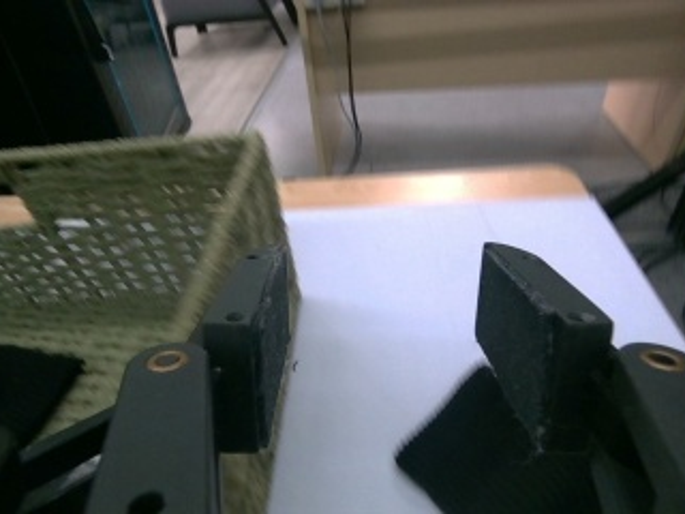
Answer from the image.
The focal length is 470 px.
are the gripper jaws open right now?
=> Yes, they're apart.
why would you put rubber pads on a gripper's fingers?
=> Rubber adds friction, so the gripper can hold things without squeezing as hard.
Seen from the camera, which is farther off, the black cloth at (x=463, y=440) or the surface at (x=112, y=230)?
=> The surface at (x=112, y=230).
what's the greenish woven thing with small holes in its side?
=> It's a woven basket.
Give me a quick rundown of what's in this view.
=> A dark two-jaw gripper is open over a table with a white surface and a wood-toned edge. A woven greenish basket sits on the left with something black inside, and a black piece of fabric-like material lies on the table by the right jaw. Behind the table there's a wooden desk, some hanging cables and part of a grey chair.
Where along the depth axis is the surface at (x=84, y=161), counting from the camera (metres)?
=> 0.245 meters.
